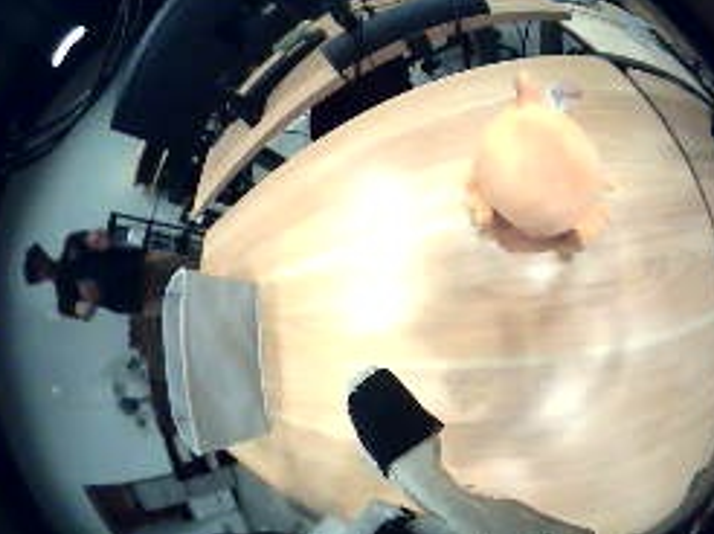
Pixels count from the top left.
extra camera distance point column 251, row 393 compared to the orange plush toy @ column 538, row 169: 235 millimeters.
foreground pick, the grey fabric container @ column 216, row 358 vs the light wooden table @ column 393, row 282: The light wooden table.
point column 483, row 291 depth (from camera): 204 millimeters.
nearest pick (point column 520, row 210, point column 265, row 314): Point column 520, row 210.
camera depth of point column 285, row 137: 2153 millimeters.
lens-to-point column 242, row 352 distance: 375 millimeters.
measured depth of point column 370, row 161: 333 millimeters.
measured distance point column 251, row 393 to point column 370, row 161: 468 millimeters.
